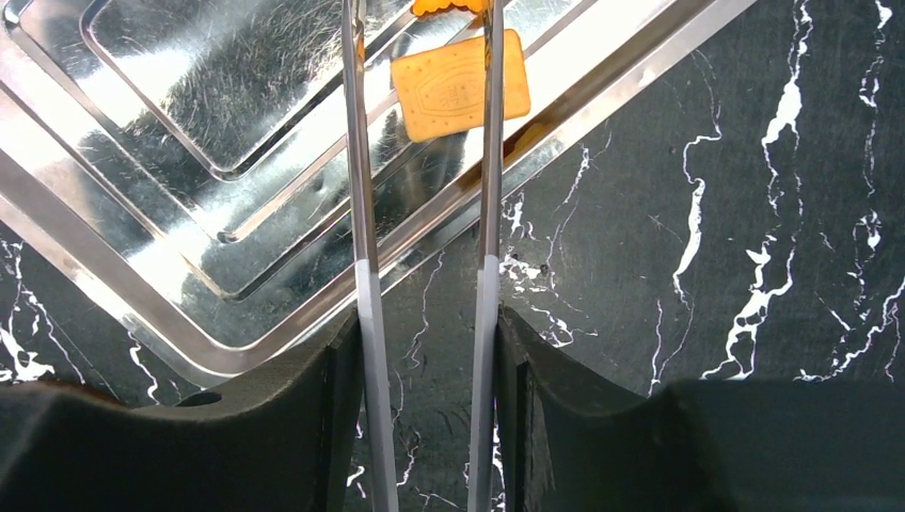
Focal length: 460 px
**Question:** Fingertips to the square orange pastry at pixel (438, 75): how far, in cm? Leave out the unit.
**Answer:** 10.6

